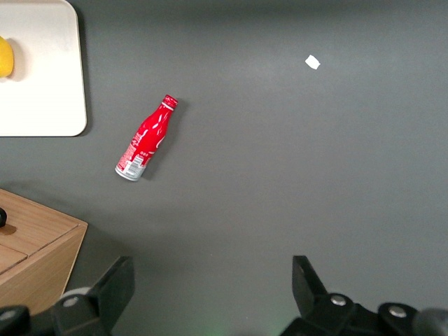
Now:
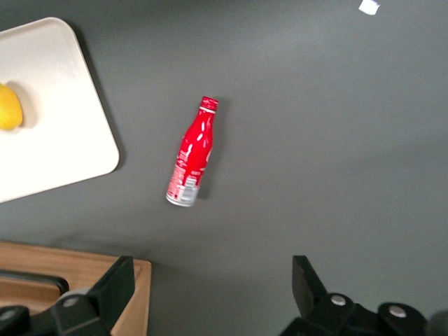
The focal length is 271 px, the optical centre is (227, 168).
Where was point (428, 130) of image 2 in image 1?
[340, 170]
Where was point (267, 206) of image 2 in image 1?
[199, 199]
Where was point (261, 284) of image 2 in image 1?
[178, 266]
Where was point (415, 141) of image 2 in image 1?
[329, 176]
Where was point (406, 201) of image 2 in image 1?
[313, 223]
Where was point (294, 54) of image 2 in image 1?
[248, 82]
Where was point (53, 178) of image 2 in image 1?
[23, 128]
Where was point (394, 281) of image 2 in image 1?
[291, 291]
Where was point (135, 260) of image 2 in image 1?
[74, 218]
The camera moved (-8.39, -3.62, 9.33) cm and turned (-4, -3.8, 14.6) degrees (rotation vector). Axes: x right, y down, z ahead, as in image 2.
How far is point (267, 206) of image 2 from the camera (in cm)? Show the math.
Match in image 1: (199, 199)
Lens distortion: small
With the camera's turn undone = (199, 199) rotated by (4, 3.8, -14.6) degrees = (223, 184)
Disparity in x = 223 - 267 = -44 px
Pixels from centre = 223 - 227 = -4 px
Depth = (focal length * move right - pixels from centre * move ahead) / disparity = (271 * (-8.39) - (-4) * 9.33) / (-44) = (-2273.69 - (-37.32)) / (-44) = -2236.37 / (-44) = 50.8 cm
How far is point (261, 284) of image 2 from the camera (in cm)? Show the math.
Match in image 1: (178, 266)
Lens distortion: small
With the camera's turn undone = (178, 266) rotated by (4, 3.8, -14.6) degrees = (220, 251)
Disparity in x = 220 - 261 = -41 px
Pixels from centre = 220 - 227 = -7 px
Depth = (focal length * move right - pixels from centre * move ahead) / disparity = (271 * (-8.39) - (-7) * 9.33) / (-41) = (-2273.69 - (-65.31)) / (-41) = -2208.38 / (-41) = 53.9 cm
